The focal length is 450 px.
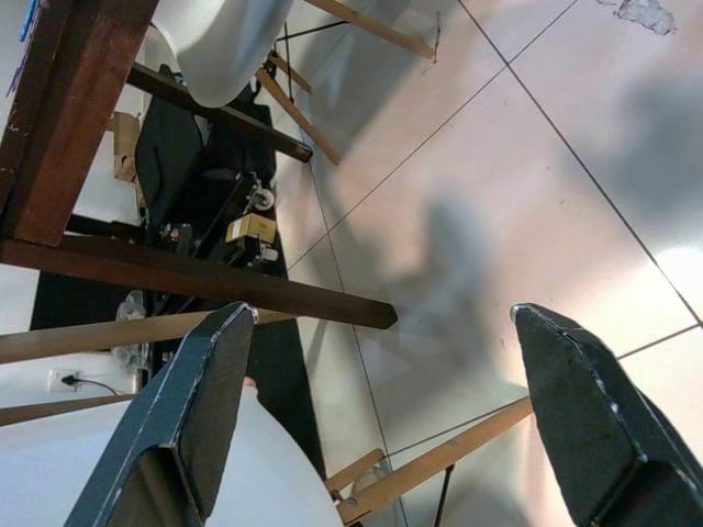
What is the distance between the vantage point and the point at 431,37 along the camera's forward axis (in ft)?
3.525

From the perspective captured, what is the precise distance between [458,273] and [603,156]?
1.022ft

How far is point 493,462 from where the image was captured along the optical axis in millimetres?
737

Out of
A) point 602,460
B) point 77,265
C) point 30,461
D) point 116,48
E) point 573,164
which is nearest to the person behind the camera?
point 602,460

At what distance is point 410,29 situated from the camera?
1.146 m

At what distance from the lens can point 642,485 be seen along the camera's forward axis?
0.069 metres

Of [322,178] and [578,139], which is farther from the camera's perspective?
[322,178]

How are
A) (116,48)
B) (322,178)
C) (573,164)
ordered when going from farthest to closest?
(322,178)
(573,164)
(116,48)

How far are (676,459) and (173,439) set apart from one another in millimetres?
75

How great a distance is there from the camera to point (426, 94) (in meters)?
1.043

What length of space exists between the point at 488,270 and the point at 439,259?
0.112 meters

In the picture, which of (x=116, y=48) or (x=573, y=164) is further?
(x=573, y=164)

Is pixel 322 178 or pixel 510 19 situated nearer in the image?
pixel 510 19

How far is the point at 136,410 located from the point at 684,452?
8.5 cm

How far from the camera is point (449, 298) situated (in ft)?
2.838

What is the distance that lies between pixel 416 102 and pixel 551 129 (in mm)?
366

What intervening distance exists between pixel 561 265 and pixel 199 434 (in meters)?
0.742

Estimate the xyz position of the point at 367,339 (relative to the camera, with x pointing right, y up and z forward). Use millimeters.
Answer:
(31, -186, 1008)

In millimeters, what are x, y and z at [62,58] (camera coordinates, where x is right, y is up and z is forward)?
(-242, 164, 376)

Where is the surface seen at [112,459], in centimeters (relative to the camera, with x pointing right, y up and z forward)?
(-3.5, -3.0, 6.6)

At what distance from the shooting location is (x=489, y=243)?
0.826 m

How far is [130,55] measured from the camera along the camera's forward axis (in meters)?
0.383

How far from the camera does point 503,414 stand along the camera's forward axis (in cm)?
63.4
